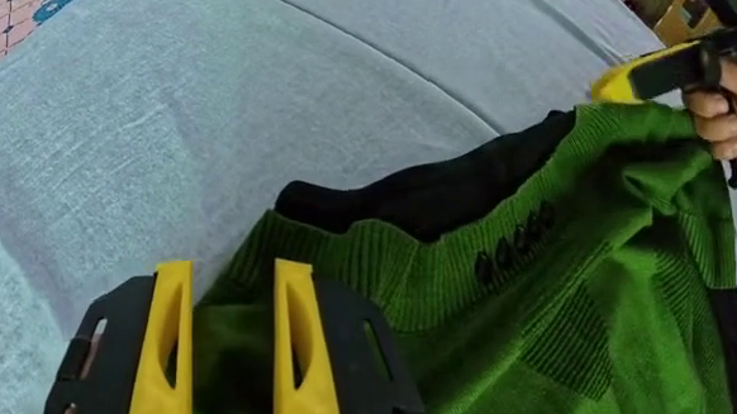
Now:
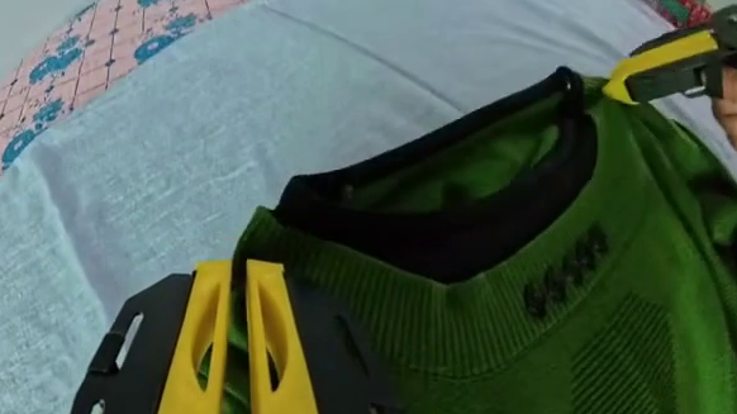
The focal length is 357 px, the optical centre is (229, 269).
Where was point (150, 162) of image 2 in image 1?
[55, 119]
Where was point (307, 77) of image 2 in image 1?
[210, 21]
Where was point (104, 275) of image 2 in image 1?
[20, 240]
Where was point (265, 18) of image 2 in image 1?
out of view
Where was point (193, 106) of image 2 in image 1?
[95, 60]
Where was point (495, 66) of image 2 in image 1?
[400, 2]
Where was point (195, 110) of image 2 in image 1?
[98, 63]
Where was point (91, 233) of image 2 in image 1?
[1, 199]
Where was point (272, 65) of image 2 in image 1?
[175, 12]
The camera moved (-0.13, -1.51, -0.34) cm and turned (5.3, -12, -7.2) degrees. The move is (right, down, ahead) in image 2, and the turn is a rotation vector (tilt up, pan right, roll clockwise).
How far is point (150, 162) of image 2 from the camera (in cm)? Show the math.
Same point in image 1: (55, 119)
Lens distortion: too large to triangulate
Depth ≈ 24.2 cm
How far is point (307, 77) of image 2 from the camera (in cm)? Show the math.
Same point in image 1: (210, 21)
Lens distortion: too large to triangulate
Depth ≈ 24.0 cm
